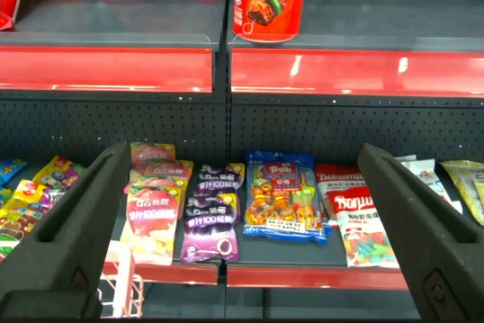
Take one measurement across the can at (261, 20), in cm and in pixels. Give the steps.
True size ≈ 6.2 cm
Opposite edges: (233, 20), (300, 20)
Size in pixels = 300 - 233 = 67 px
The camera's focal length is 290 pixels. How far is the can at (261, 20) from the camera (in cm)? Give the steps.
Distance = focal length × true size / size in pixels = 290 × 6.2 / 67 = 26.8 cm
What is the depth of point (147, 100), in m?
0.625
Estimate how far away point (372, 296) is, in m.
0.882
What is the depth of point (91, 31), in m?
0.293
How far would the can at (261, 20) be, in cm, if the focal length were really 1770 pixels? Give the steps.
Distance = focal length × true size / size in pixels = 1770 × 6.2 / 67 = 163.8 cm
